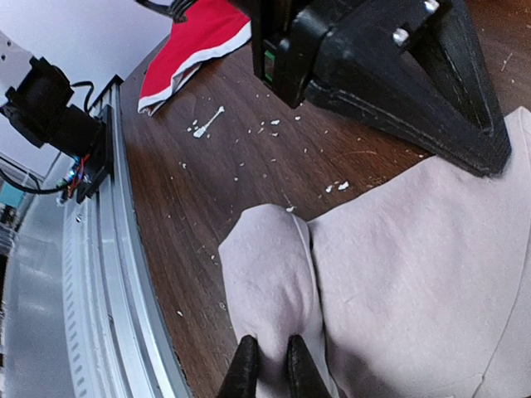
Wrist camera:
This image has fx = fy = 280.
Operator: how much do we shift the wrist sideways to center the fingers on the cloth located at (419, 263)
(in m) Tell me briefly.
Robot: It's 0.053 metres right.
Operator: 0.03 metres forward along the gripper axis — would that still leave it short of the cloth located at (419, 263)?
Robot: No.
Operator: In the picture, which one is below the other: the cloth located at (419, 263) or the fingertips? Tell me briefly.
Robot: The fingertips appear below the cloth located at (419, 263) in the picture.
